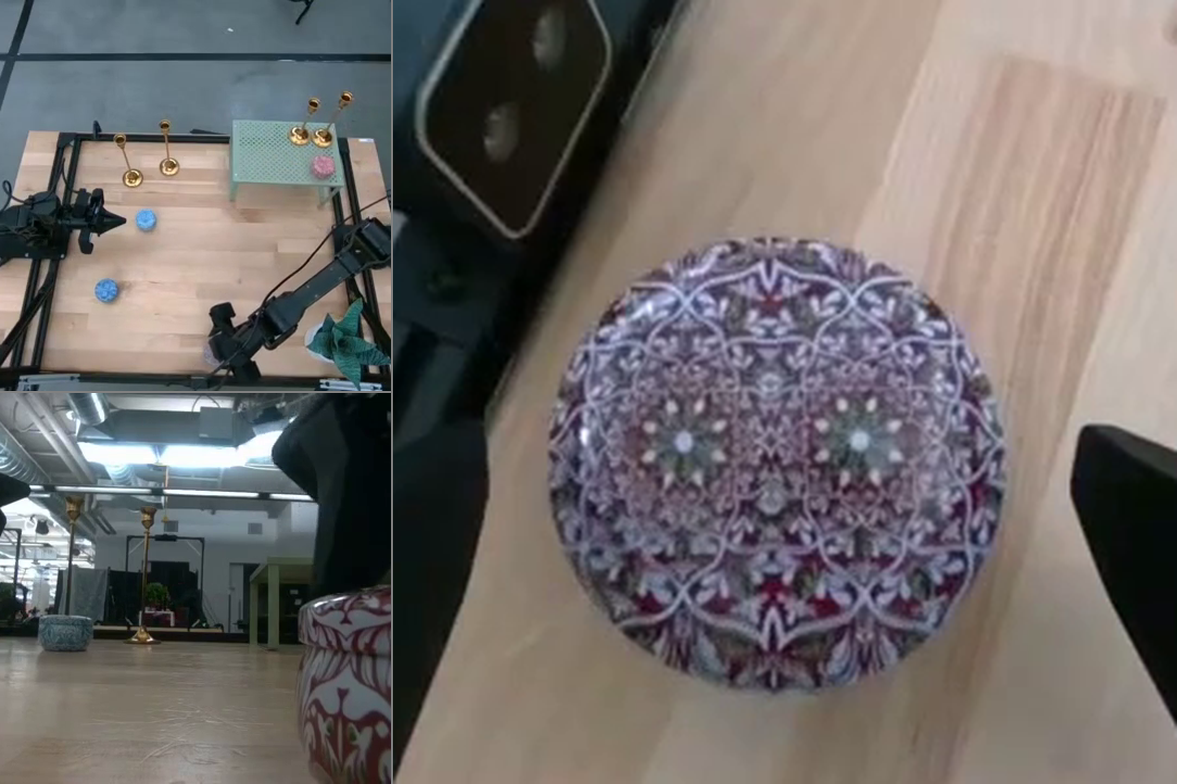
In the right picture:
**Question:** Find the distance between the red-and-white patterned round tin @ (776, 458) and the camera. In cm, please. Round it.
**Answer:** 11 cm

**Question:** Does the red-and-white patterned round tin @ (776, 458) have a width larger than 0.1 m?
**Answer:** no

